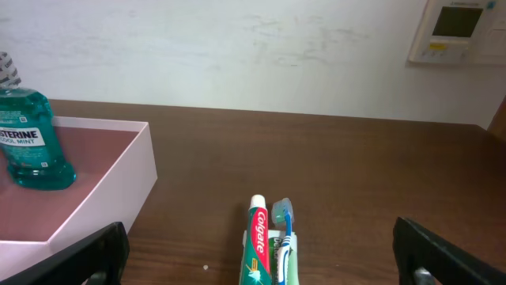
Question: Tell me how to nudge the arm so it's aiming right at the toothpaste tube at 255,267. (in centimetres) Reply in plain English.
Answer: Along its own axes, the gripper should go toward the toothpaste tube at 255,267 by 0.4 centimeters to the right and 11.5 centimeters down.

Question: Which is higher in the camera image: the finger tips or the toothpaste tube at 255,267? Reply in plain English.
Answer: In the camera image, the finger tips appear higher than the toothpaste tube at 255,267.

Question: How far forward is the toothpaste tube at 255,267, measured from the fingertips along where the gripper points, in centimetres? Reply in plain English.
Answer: The gripper's remaining advance to be level with the toothpaste tube at 255,267 is 8.0 centimeters.

